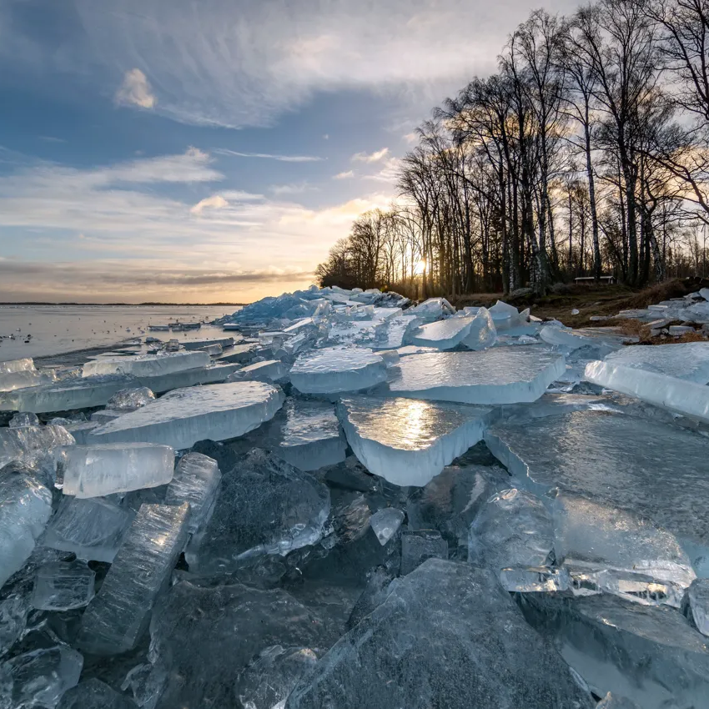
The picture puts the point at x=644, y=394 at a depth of 6.9 feet.
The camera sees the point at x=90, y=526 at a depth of 4.6 feet.
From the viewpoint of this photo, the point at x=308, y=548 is 4.7 feet away.
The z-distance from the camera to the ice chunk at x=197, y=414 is 6.2 feet.
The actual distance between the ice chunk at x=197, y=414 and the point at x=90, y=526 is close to 1.9 feet.
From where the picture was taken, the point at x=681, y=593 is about 3.7 feet away.
